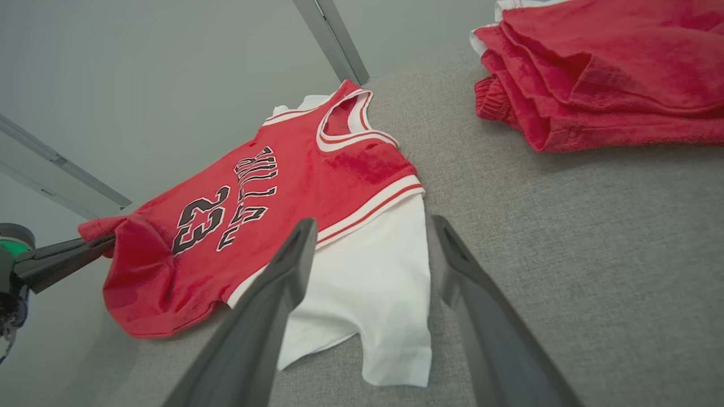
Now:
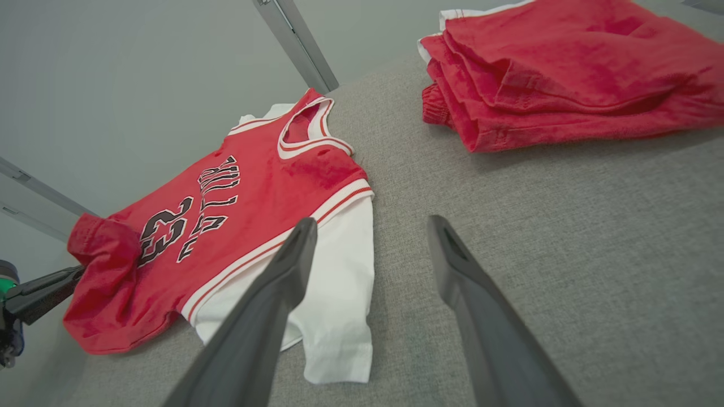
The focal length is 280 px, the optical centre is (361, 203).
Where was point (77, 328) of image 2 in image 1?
[120, 311]
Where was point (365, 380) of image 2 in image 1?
[424, 384]
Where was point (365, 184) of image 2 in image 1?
[416, 181]
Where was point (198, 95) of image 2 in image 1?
[229, 85]
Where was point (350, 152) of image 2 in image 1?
[397, 147]
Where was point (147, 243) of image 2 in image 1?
[184, 230]
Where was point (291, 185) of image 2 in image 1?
[334, 179]
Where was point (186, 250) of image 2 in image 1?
[226, 239]
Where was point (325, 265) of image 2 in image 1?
[376, 263]
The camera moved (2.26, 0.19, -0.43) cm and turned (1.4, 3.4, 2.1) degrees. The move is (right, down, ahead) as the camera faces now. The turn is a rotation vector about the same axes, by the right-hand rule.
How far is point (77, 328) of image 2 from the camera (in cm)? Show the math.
In image 1: (120, 311)
Lens distortion: too large to triangulate
Depth ≈ 22.5 cm
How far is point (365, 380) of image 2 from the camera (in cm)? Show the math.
In image 1: (424, 384)
Lens distortion: small
With the camera's turn undone = (424, 384) rotated by (-1.4, -3.4, -2.1) degrees = (414, 389)
Shift in x = 414 - 365 = 49 px
Pixels from centre = 414 - 361 = 53 px
Depth = (focal length * move right - pixels from centre * move ahead) / shift = (280 * 2.26 - 53 * (-0.43)) / 49 = (632.8 - (-22.79)) / 49 = 655.59 / 49 = 13.4 cm
